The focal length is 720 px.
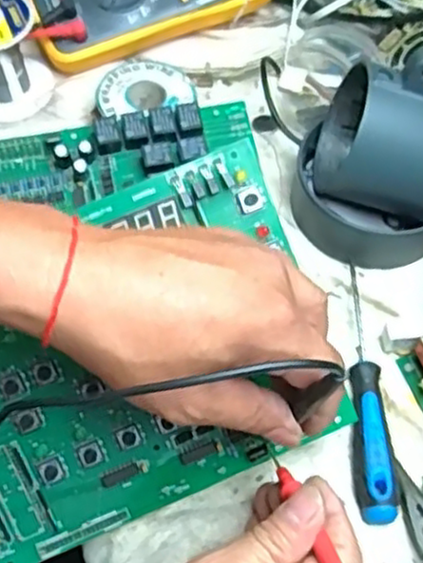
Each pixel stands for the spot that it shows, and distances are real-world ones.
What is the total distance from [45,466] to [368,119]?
262mm

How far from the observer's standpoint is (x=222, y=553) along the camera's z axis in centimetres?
30.4

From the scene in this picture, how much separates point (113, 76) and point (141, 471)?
277mm

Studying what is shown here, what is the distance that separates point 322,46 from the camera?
538 millimetres

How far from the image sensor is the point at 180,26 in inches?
21.58

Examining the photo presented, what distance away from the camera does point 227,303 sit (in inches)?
10.68

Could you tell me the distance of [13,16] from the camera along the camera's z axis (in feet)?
1.610

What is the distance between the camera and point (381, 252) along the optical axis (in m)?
0.470

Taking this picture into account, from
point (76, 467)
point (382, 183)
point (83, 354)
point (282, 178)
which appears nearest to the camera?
point (83, 354)

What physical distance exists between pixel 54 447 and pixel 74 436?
0.012m

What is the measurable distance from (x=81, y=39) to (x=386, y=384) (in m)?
0.324

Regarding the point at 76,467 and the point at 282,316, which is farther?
the point at 76,467

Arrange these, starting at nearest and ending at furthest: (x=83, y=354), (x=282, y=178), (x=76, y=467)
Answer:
(x=83, y=354), (x=76, y=467), (x=282, y=178)

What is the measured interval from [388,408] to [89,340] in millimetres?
219

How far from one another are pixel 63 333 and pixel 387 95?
0.811 feet

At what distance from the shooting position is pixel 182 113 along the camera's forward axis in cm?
46.4

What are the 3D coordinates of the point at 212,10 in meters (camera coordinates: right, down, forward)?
(0.000, -0.199, 0.548)

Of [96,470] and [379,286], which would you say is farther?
[379,286]

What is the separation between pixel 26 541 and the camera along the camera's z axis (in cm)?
36.5

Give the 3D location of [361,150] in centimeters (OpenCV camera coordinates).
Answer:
(8.7, -7.5, 42.5)

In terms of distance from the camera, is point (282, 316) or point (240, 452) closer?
point (282, 316)

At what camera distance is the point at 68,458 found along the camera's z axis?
14.37 inches

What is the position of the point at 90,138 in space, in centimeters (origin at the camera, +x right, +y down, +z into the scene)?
(-7.7, -9.0, 46.1)
